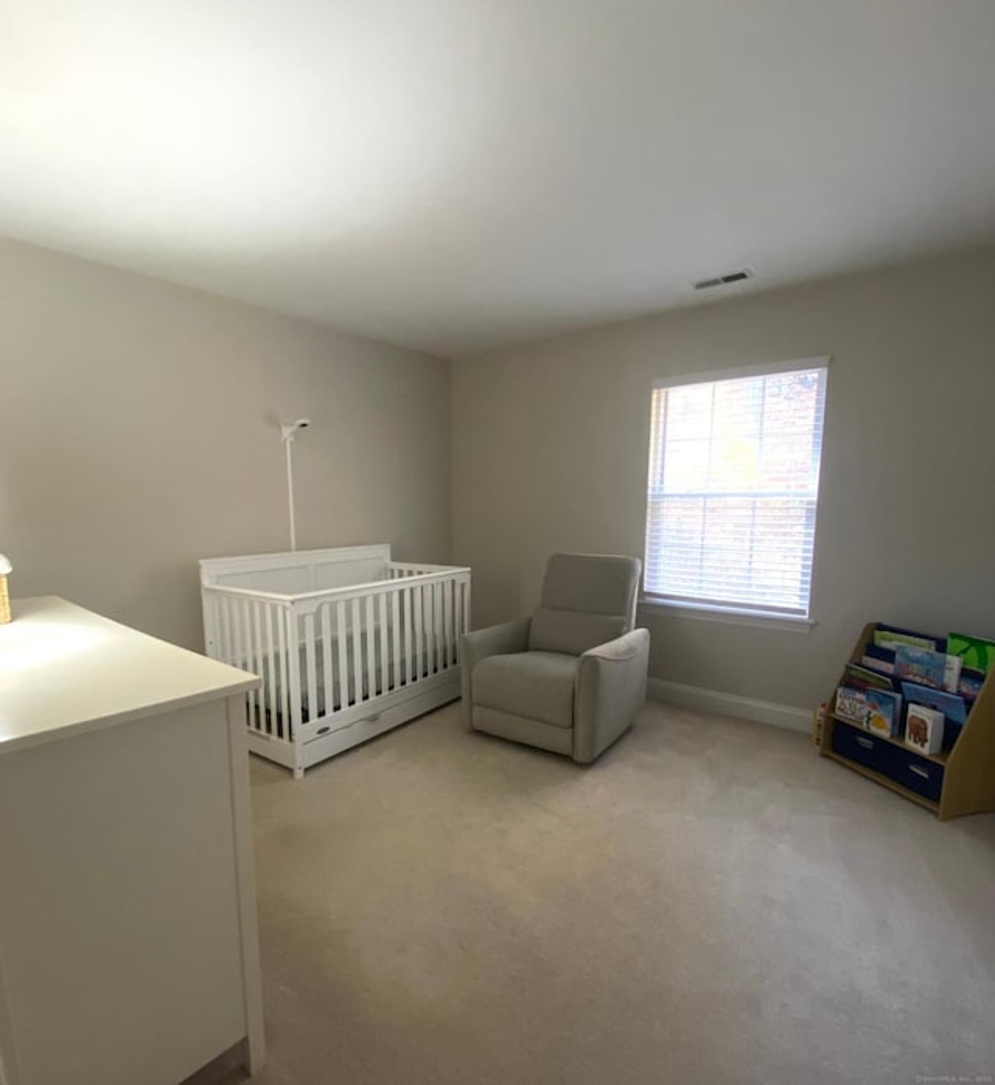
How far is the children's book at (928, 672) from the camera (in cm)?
234.8
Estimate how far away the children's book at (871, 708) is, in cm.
242.2
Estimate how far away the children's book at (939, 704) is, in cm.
223.4
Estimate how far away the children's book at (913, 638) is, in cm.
251.4
